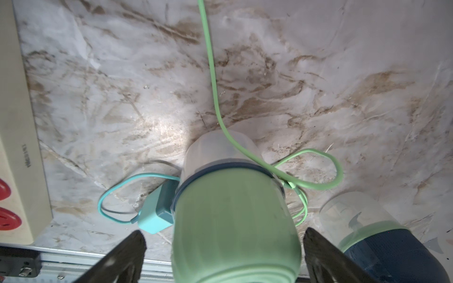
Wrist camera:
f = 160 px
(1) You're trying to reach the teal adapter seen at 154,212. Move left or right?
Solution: Left
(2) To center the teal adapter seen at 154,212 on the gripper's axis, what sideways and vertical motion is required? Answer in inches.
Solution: Left: 2.8 inches, then down: 1.6 inches
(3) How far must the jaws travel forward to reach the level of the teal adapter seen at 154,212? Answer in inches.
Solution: 2.1 inches
